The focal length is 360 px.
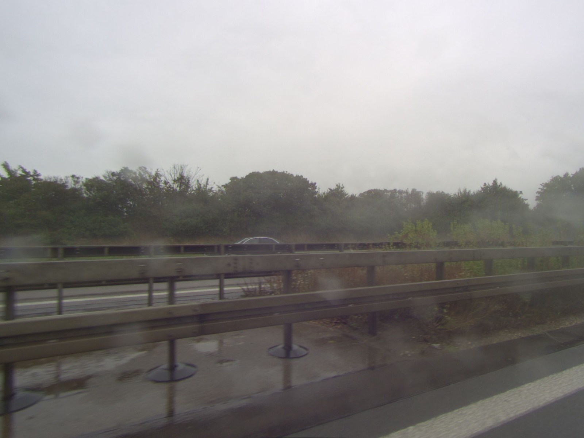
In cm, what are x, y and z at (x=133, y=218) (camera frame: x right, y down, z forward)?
(-1170, -4, 2705)

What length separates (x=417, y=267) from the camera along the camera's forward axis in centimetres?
635

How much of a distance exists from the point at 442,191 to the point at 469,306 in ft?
142

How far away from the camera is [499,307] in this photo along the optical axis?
237 inches

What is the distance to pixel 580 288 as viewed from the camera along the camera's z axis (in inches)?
302

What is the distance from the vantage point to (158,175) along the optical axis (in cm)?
3080

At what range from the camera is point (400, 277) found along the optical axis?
19.8 feet

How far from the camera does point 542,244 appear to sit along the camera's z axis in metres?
7.44

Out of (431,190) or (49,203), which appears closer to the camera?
(49,203)

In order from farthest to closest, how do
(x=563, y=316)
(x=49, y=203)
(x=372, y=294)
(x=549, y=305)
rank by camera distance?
(x=49, y=203) → (x=549, y=305) → (x=563, y=316) → (x=372, y=294)

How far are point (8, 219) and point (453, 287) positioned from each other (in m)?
27.1

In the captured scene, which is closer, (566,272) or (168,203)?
(566,272)

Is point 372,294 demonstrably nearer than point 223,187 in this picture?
Yes

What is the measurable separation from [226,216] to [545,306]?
2531 cm

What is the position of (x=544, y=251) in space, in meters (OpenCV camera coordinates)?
(4.99, 0.62, 6.91)

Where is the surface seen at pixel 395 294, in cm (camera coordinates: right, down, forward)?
(135, 94, 463)

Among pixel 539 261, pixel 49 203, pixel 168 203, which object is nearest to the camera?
pixel 539 261

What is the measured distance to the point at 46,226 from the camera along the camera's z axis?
2391 cm

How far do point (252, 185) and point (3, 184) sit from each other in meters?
17.3

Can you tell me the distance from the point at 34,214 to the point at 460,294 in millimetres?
27264

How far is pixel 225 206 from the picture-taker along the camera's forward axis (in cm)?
3011

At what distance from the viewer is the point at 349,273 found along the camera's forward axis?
6.15m

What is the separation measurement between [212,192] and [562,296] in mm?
26544
